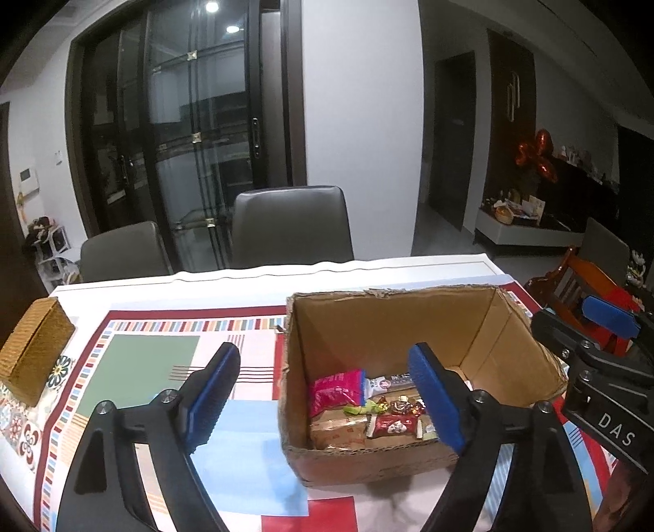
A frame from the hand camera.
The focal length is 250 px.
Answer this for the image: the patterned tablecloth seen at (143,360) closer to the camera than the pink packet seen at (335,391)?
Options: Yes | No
No
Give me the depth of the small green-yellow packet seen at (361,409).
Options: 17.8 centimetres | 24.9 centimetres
24.9 centimetres
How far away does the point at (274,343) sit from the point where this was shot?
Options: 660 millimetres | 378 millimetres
378 millimetres
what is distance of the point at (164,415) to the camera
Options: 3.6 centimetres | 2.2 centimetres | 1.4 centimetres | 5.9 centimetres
5.9 centimetres
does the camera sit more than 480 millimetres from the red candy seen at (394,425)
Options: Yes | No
No
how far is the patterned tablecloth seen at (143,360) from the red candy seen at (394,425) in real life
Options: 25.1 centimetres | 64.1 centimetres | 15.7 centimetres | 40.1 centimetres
40.1 centimetres
